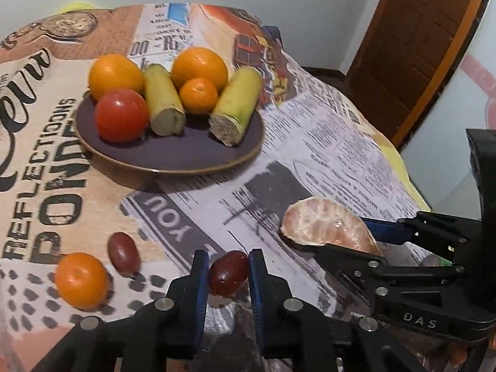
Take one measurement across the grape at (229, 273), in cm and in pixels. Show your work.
Real size: about 2.3 cm
Edges: (229, 251), (229, 297)
Apparent size = 297 - 251 = 46 px
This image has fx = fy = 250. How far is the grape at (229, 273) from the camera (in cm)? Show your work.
Distance from the camera = focal length * real size / apparent size = 250 * 2.3 / 46 = 12.5 cm
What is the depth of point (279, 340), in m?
0.065
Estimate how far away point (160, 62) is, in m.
0.329
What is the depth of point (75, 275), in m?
0.112
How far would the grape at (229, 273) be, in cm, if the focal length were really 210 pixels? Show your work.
Distance from the camera = focal length * real size / apparent size = 210 * 2.3 / 46 = 10.5 cm
